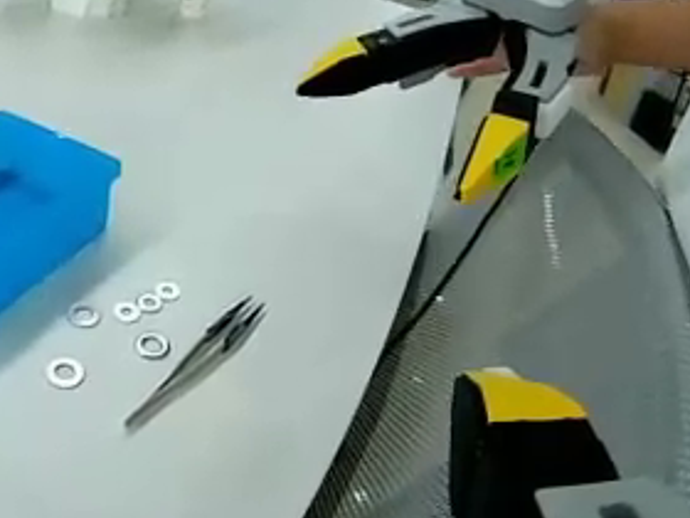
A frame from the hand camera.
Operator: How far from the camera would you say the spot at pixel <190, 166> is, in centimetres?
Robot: Approx. 43.2 centimeters.
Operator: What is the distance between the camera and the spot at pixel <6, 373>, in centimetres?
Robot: Approx. 21.8 centimeters.
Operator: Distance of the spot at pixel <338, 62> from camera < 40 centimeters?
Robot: Yes.
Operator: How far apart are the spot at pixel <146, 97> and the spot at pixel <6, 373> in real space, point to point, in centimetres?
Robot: Approx. 39.1 centimeters.
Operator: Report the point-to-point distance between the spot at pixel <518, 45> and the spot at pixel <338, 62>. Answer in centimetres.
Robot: Approx. 11.4 centimeters.
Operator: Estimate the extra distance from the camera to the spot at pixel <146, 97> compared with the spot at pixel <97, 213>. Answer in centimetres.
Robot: Approx. 21.4 centimeters.
